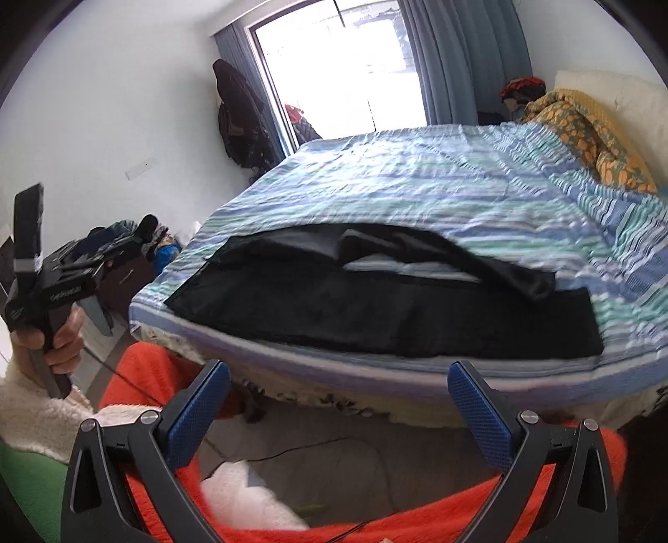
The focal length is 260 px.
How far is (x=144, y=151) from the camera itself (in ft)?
5.195

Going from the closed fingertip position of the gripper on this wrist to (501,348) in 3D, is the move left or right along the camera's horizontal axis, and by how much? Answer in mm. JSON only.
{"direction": "right", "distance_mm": 227}

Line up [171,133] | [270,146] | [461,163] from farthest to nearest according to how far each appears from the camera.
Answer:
[270,146]
[171,133]
[461,163]

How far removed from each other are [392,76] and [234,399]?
306.5 centimetres

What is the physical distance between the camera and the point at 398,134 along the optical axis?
1457 mm

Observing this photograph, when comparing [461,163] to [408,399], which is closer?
[408,399]

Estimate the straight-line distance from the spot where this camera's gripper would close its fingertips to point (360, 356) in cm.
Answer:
25.2

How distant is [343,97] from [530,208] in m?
2.867

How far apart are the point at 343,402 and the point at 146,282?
160.0 cm

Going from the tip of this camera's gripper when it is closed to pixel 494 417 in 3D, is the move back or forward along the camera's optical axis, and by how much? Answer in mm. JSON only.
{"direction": "back", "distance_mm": 56}

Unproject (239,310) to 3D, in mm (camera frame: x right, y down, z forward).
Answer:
(-202, 48, 513)

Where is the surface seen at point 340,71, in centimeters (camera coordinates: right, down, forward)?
(4.9, -249.7, 224.6)

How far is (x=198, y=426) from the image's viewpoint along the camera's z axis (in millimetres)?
83

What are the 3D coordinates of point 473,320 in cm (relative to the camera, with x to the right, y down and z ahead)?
(20.6, 4.9, 34.9)

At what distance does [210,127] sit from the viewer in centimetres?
216.2

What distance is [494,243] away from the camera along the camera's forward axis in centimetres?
47.4

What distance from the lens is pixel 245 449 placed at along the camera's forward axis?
0.744 meters

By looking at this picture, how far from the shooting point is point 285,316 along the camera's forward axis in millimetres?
465

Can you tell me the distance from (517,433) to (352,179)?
1.032m

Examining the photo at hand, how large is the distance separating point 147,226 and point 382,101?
102.85 inches

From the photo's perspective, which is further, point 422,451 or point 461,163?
point 461,163

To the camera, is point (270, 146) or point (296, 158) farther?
point (270, 146)

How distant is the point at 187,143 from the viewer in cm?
198.0

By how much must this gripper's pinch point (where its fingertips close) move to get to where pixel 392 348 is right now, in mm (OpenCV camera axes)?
(80, 51, 231)

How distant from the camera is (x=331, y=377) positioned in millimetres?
389

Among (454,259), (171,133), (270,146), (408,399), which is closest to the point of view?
(408,399)

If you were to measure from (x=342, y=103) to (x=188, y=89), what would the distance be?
179.6cm
